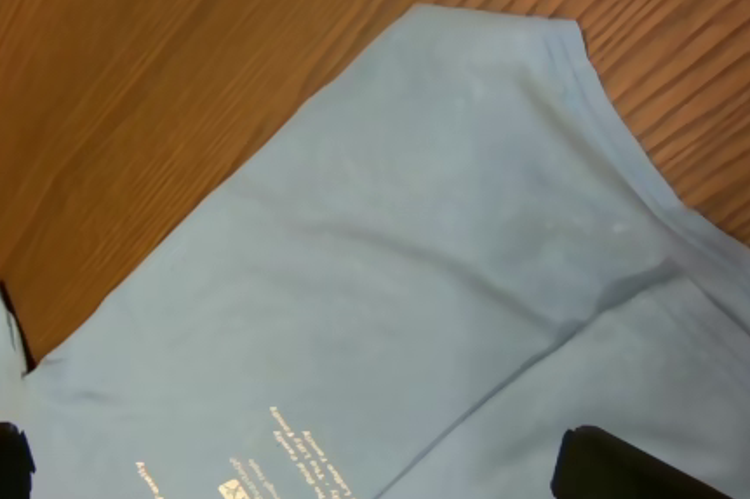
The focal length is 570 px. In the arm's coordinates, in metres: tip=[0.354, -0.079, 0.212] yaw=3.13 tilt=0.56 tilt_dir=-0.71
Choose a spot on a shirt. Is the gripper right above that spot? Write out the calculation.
Shirt: pixel (439, 286)
Going straight down, the gripper lands at: (475, 286)
Gap right in the picture ≈ -0.019 m
Gap up in the picture ≈ 0.000 m
Picture right, in the arm's axes = (cos(yaw), sin(yaw)) = (cos(3.13), sin(3.13)) = (-1.000, 0.012)
Picture up, in the arm's axes = (-sin(yaw), cos(yaw)) = (-0.012, -1.000)
Move = gap right * picture right + gap up * picture up = -0.019 * (-1.000, 0.012) + 0.000 * (-0.012, -1.000) = (0.019, 0.000) m
Target = tip + move = (0.354, -0.079) + (0.019, 0.000) = (0.373, -0.079) m
Length of the move = sqrt(0.019^2 + 0.000^2) = 0.019 m
Lined up (within 0.02 m)? 0.019 < 0.02, so yes
